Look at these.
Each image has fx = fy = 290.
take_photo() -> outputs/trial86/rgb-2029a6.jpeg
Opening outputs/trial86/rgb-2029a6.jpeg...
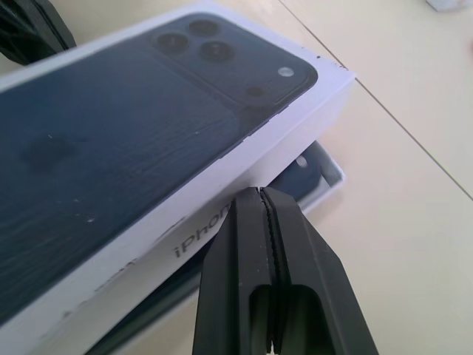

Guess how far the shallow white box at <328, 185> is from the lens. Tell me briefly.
Maybe 14.8 cm.

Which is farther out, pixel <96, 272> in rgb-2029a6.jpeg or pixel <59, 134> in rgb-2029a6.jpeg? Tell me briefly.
Pixel <59, 134> in rgb-2029a6.jpeg is further.

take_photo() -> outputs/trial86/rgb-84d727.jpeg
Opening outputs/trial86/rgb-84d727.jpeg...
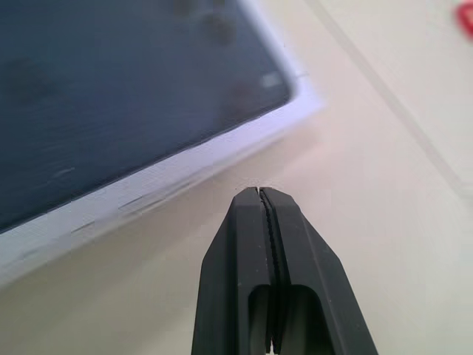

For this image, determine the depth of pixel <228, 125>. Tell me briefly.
That's 11.2 cm.

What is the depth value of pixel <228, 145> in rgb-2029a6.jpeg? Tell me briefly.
Depth: 9.4 cm.

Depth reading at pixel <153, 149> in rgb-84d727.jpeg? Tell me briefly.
Around 9.7 cm.

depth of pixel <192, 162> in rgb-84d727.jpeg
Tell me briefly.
Looks like 10.2 cm.

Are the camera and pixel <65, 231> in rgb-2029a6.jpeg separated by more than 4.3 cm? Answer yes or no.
Yes.

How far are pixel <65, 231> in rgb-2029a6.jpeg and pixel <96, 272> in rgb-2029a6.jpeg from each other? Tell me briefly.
It's about 1.5 cm.

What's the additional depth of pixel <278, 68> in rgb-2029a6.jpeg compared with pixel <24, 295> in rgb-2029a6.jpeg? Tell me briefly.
It's 5.2 cm farther away.

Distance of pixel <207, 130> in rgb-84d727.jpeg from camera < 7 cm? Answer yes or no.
No.

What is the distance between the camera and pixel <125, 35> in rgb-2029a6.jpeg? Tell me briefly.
It's 13.1 cm away.

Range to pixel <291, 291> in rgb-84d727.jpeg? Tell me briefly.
6.0 cm, roughly.

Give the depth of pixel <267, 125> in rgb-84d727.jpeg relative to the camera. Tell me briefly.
That's 12.2 cm.

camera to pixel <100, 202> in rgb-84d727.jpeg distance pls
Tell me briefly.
It's 8.8 cm away.

